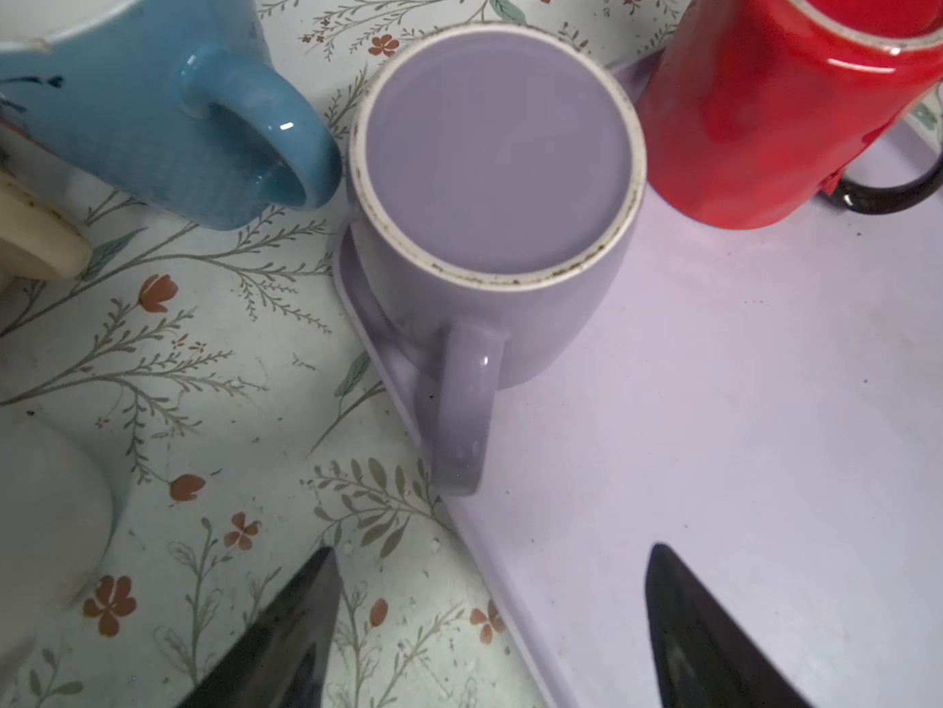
Query: To tow the red mug at <831, 20> closer to the centre of the photo, which side of it should the rope be tied to, left or right?
A: left B: right
Result: A
Query: After turning this image 90 degrees to the right, is the lilac tray at <840, 399> in the bottom or top half?
A: bottom B: top
Result: A
Query: To keep the lavender mug at <497, 142> from colliding with the red mug at <831, 20>, which sideways direction in the image should it not be moved, left or right?
A: right B: left
Result: A
Query: If the photo is revealed on screen with a downward wipe, which of the red mug at <831, 20> or the lavender mug at <497, 142> shows up first?
A: the red mug B: the lavender mug
Result: A
